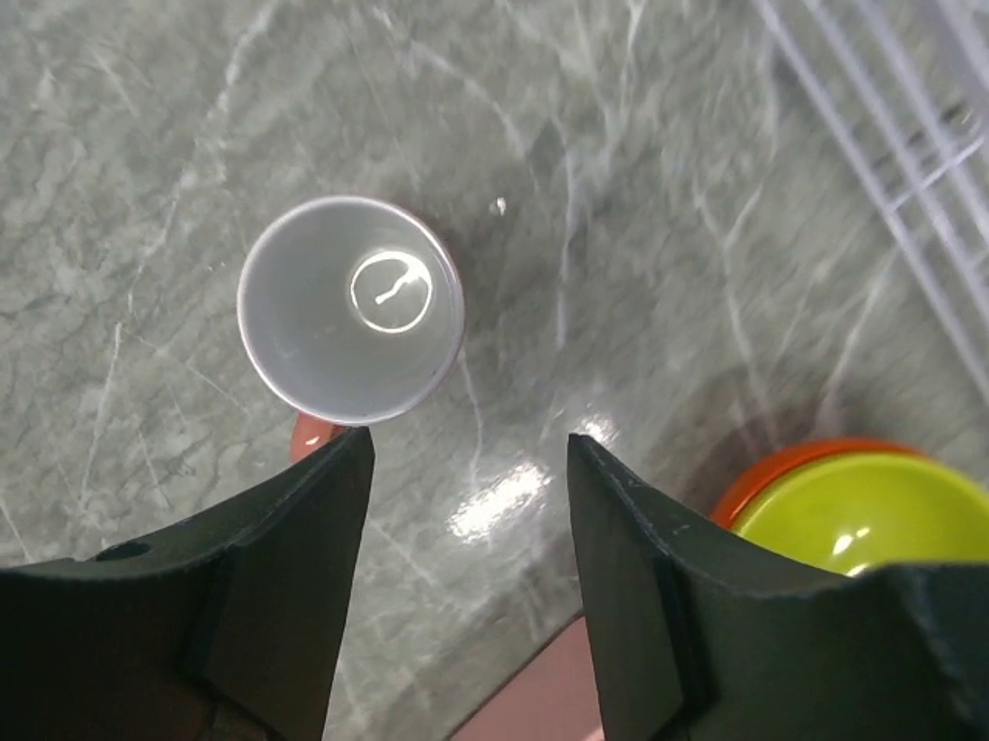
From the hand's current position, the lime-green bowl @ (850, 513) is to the right.
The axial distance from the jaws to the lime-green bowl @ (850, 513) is 36 mm.
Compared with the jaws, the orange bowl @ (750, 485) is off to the right.
